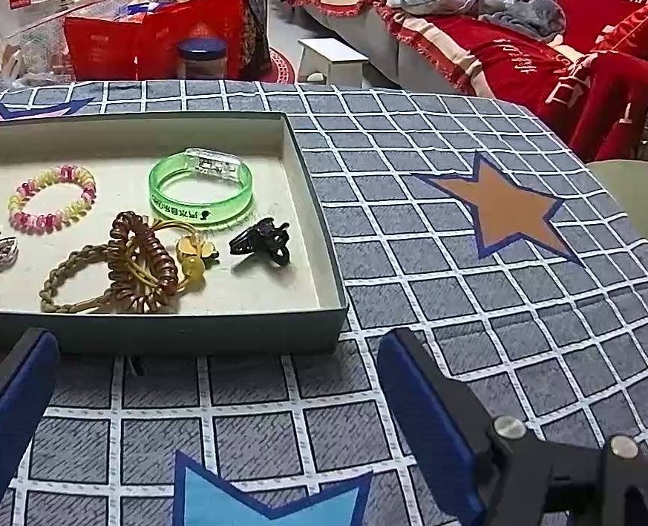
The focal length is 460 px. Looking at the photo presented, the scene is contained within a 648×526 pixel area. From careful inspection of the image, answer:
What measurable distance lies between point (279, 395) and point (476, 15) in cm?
154.6

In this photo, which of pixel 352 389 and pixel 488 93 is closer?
pixel 352 389

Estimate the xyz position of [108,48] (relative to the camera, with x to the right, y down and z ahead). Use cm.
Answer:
(-36.0, -37.1, 65.9)

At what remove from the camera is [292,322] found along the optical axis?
8.59 inches

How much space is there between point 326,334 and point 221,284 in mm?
71

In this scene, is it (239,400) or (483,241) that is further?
(483,241)

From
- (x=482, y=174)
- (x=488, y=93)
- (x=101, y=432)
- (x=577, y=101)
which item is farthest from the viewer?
(x=488, y=93)

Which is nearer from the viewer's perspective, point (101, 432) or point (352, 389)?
point (101, 432)

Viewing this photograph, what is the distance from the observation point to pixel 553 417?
0.232m

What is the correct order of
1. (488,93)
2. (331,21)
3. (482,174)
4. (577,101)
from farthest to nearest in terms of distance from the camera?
(331,21) > (488,93) > (577,101) > (482,174)

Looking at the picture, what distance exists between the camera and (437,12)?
1.346 meters

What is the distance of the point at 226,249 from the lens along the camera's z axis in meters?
0.281

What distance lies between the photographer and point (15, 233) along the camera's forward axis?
256 millimetres

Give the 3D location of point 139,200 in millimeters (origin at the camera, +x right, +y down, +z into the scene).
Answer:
(-129, -43, 302)

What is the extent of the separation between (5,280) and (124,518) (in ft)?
0.539

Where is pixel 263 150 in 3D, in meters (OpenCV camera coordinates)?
(-0.049, -0.094, 0.370)

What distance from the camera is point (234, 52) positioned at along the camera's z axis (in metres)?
0.833

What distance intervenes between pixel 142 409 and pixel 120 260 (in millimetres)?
88

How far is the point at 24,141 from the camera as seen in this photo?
0.313 metres

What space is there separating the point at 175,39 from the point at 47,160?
1.678ft

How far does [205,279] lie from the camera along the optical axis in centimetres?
26.1

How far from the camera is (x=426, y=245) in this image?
32.2 centimetres

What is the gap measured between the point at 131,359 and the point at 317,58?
1715 mm
